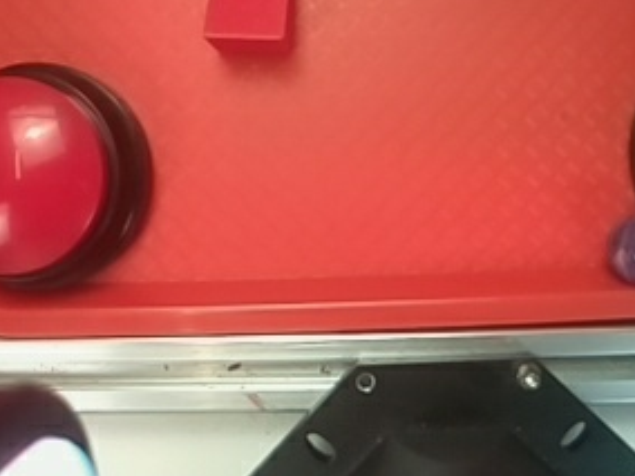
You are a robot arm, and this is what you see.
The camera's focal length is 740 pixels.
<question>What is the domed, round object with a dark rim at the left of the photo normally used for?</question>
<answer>It appears to be a push button, which is normally pressed to trigger an action or a signal.</answer>
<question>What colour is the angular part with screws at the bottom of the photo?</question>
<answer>The angular part with screws is black.</answer>
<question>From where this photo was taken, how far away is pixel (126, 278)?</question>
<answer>0.293 m</answer>
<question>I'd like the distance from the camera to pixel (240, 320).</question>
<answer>0.285 m</answer>
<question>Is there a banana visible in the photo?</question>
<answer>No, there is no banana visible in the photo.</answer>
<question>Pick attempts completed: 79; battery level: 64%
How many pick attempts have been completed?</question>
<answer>79 pick attempts</answer>
